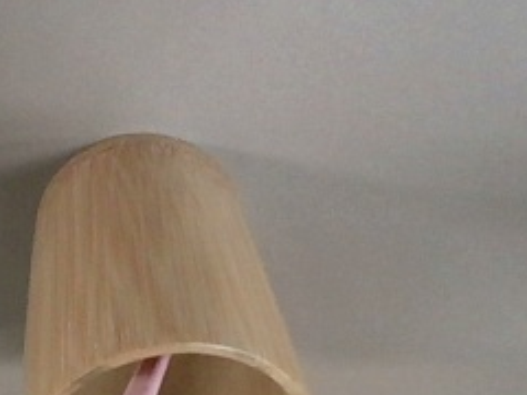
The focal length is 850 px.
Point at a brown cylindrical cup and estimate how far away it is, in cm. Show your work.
Location: (143, 271)
Edges: (26, 328), (291, 348)
Size in the image = √((291 − 26)² + (348 − 328)²) = 266 px
Actual size ≈ 7.4 cm
Distance = focal length × actual size ÷ size in the image = 850 × 7.4 ÷ 266 = 23.6 cm
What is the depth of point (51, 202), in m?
0.30
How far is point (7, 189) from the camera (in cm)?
31.6
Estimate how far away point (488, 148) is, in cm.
32.4
